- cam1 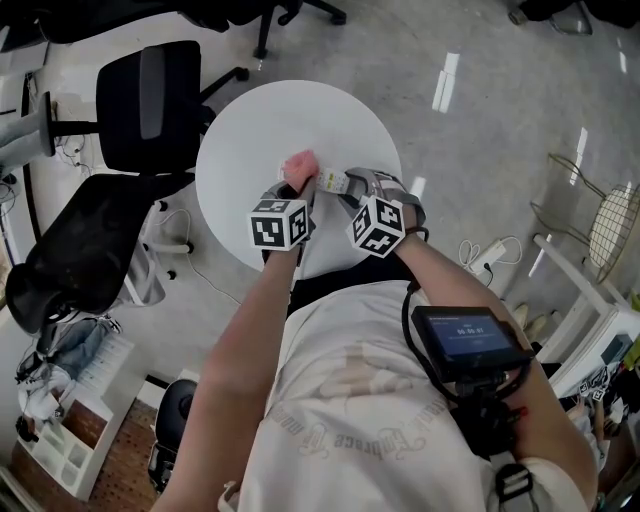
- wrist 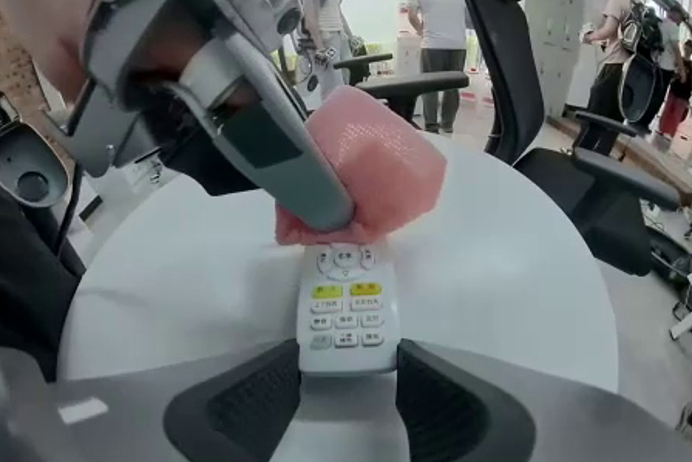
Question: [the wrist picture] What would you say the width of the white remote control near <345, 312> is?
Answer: Looks like 4.6 centimeters.

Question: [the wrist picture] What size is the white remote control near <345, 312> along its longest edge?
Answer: Approximately 6.6 centimeters.

